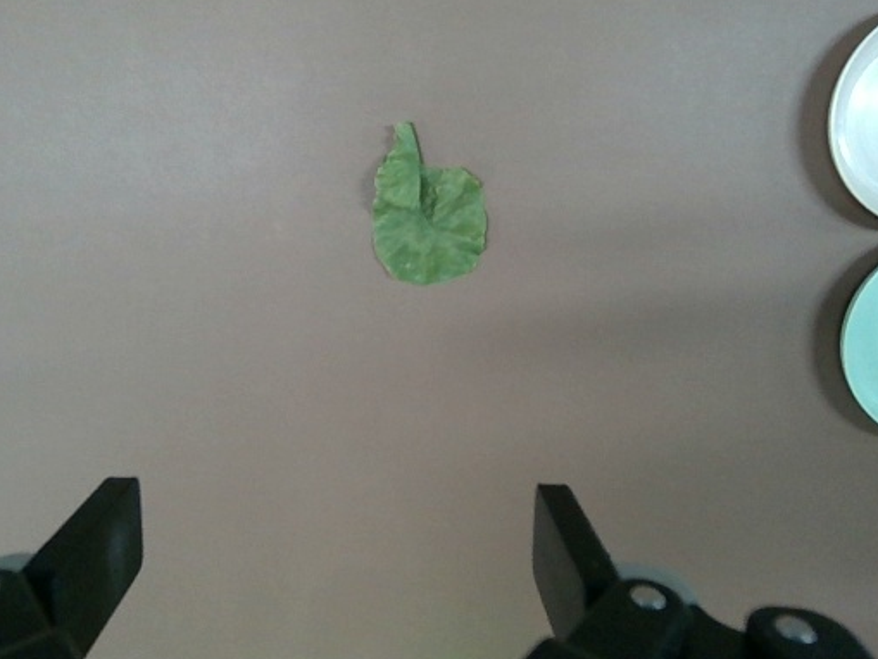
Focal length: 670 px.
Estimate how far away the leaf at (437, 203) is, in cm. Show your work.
Physical size ≈ 9.9 cm
Opposite edges: (375, 203), (483, 203)
Size in the image = 483 - 375 = 108 px
Distance from the camera = focal length * physical size / size in the image = 670 * 9.9 / 108 = 61.4 cm
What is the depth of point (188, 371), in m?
0.642
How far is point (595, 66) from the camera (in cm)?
59.4
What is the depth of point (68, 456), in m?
0.657
